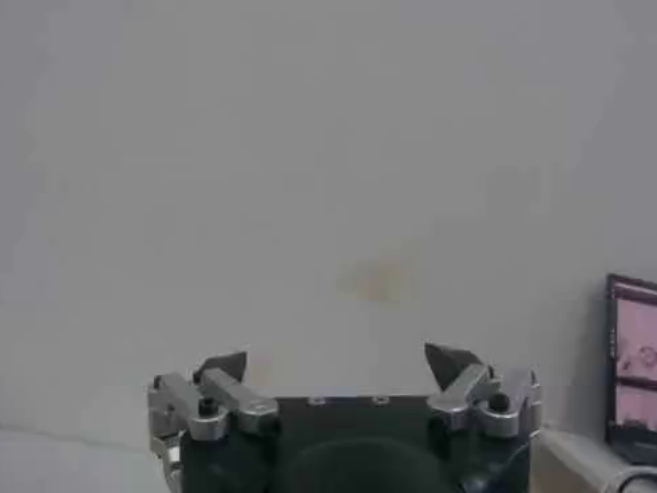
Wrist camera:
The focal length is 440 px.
In this picture, how far from the camera is the spot at <75, 271>? -> It's about 24.0 in away.
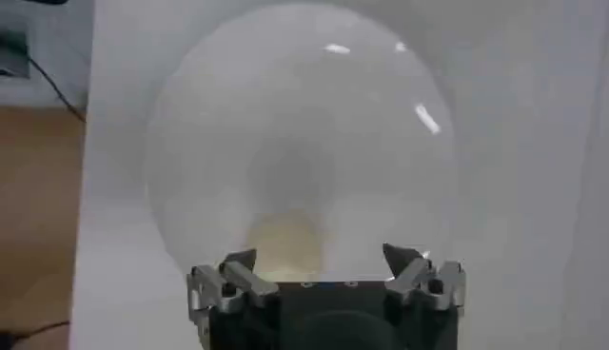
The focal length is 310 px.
In this picture, how far from the camera is the spot at <168, 237>? -> It's about 11.1 in away.
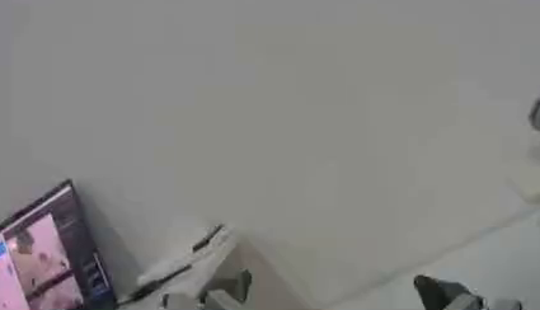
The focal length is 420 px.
In this picture, how far from the camera is the spot at <19, 27>? -> It's about 31.6 in away.
